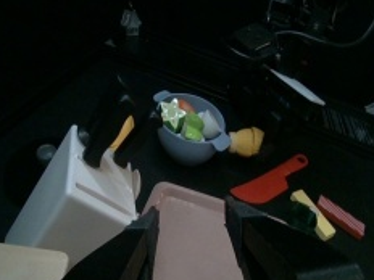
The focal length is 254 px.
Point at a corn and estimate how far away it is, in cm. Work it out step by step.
Pixel: (248, 137)
Edge pixels: (231, 142), (261, 142)
Apparent size = 261 - 231 = 30 px
True size: about 5.5 cm
Distance from the camera = focal length * true size / apparent size = 254 * 5.5 / 30 = 46.6 cm
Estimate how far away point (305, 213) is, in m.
0.42
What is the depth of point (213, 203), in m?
0.42
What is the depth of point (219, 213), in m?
0.42
